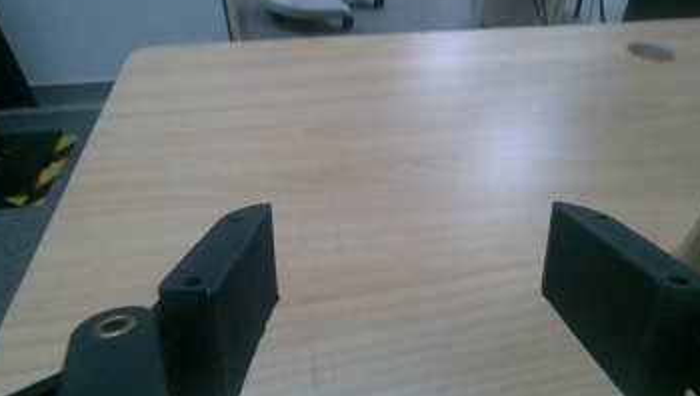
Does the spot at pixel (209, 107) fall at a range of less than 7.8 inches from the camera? no
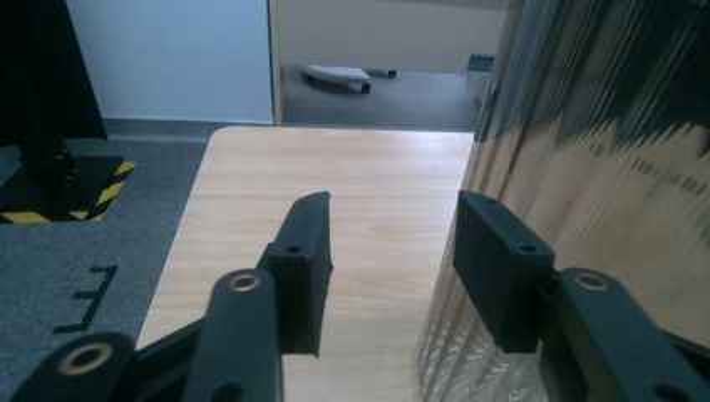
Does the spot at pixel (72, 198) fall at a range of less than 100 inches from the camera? yes
